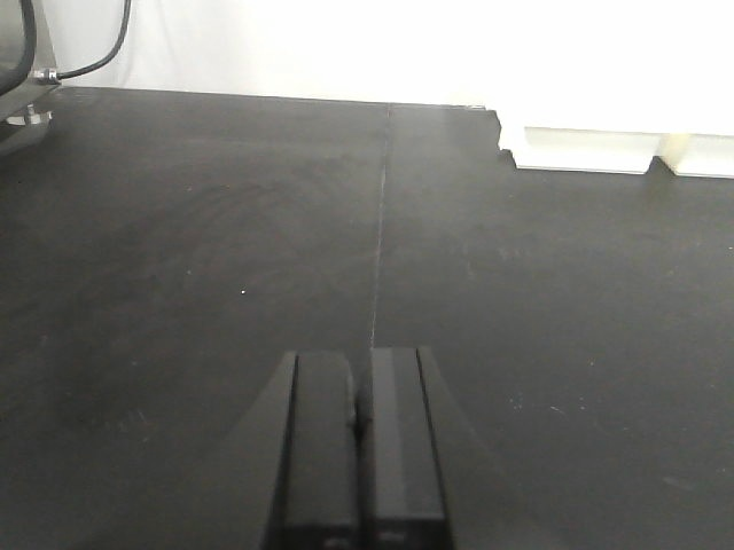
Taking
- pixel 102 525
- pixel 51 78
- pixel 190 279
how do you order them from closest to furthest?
pixel 102 525, pixel 190 279, pixel 51 78

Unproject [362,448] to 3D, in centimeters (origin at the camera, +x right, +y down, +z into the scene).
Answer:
(0.1, 3.0, 8.6)

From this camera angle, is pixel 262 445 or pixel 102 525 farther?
pixel 102 525

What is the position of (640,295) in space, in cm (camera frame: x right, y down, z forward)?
(20.2, 3.3, 40.7)

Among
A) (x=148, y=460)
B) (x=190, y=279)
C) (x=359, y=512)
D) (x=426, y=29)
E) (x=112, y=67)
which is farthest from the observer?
(x=112, y=67)

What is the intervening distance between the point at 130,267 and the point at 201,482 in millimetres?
376

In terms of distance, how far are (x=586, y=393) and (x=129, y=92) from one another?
2.290 feet

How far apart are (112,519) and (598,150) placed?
518 mm

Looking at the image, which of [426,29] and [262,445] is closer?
[262,445]

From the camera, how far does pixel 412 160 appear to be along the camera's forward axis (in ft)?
1.96

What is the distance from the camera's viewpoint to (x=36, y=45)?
63.4 centimetres

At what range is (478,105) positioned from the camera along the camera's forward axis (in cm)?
76.2

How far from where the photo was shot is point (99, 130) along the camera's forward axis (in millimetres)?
653

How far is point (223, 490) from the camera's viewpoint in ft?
0.23

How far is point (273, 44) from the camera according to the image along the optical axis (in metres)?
0.75

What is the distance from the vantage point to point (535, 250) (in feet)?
1.49

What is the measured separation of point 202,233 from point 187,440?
20.9cm

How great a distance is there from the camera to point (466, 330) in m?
0.37

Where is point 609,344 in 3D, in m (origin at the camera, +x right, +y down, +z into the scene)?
(0.160, 0.060, 0.360)

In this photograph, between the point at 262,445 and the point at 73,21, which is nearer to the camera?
the point at 262,445

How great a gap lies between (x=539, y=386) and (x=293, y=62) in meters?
0.58

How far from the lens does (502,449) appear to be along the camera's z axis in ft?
0.95

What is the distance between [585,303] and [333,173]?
0.27 meters
